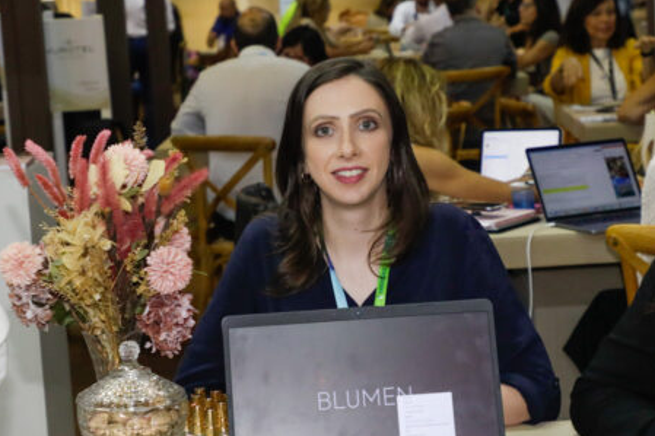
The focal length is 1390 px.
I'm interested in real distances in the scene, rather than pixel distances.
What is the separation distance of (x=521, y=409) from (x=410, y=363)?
19.0 inches

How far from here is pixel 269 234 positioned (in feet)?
8.88

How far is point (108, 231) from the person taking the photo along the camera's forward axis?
2.07 meters

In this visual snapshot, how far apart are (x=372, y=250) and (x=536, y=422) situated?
1.56 feet

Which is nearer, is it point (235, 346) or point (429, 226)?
point (235, 346)

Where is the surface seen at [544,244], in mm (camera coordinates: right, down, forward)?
(697, 84, 4417)

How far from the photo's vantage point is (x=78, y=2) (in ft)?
55.4

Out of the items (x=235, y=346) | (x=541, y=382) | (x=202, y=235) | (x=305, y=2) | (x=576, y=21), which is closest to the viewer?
(x=235, y=346)

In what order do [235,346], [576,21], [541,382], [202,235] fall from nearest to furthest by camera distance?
[235,346], [541,382], [202,235], [576,21]

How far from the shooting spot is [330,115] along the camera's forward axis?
2.62 metres

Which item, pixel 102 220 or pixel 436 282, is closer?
pixel 102 220

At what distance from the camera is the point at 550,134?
5106mm

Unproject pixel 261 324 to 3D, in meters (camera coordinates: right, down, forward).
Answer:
(-0.09, 0.15, 2.01)

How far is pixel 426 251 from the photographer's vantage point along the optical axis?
8.78 ft

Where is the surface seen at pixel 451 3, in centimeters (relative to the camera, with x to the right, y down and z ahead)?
(92, -158, 1020)

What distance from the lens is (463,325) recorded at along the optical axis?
2.01 meters

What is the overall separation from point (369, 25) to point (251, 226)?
1229 centimetres

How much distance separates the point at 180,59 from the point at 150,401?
439 inches

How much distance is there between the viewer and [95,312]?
208cm

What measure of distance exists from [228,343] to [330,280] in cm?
66

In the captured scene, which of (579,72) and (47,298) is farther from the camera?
(579,72)

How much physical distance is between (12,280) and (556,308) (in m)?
3.05

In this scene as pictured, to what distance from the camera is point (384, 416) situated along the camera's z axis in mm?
2004
